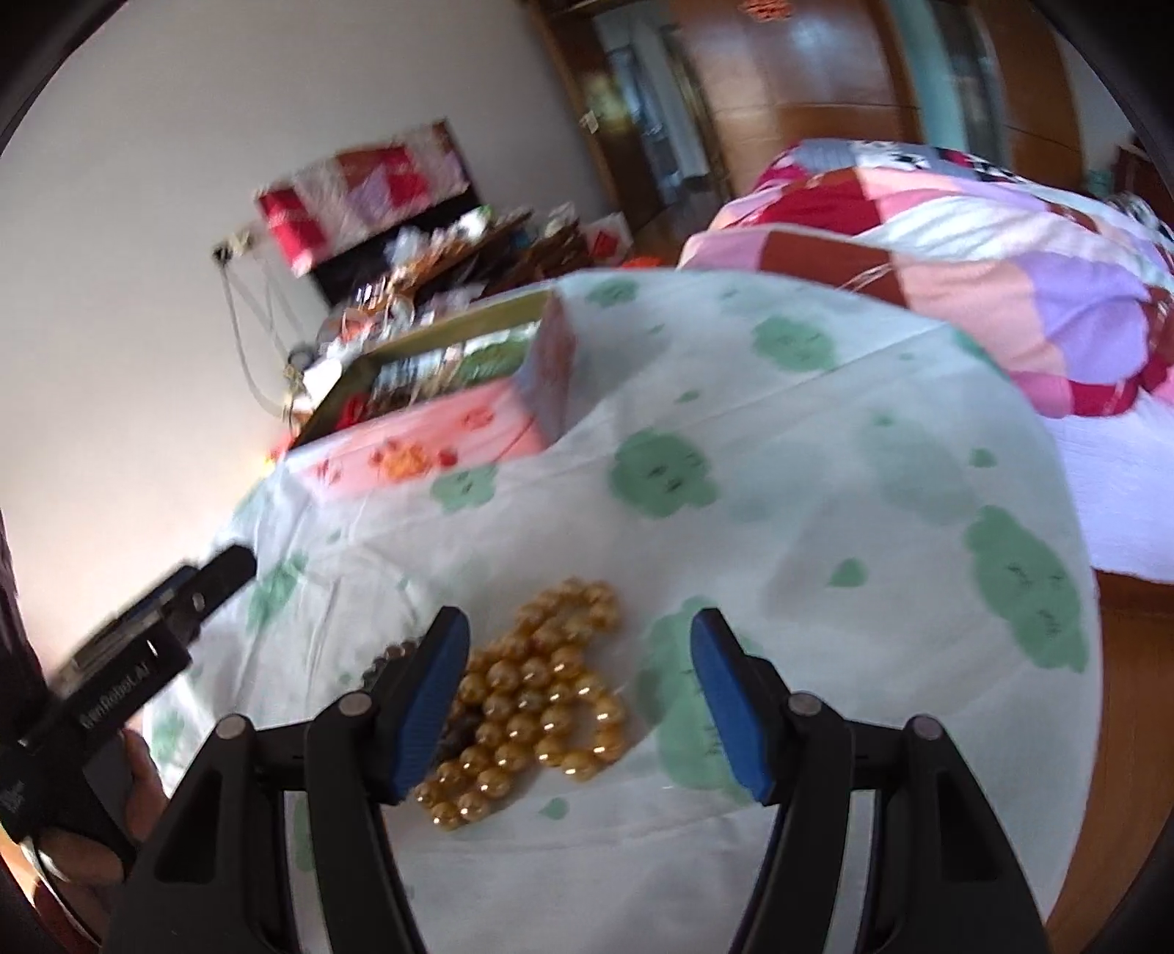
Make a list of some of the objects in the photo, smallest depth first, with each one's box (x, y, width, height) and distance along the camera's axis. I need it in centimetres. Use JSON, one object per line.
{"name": "gold bead necklace", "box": [413, 578, 214, 253], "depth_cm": 13.6}
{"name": "bed", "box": [145, 270, 956, 684], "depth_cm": 14.2}
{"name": "pink box", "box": [286, 291, 290, 209], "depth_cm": 23.3}
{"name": "red patterned cloth", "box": [256, 123, 215, 153], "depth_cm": 111.1}

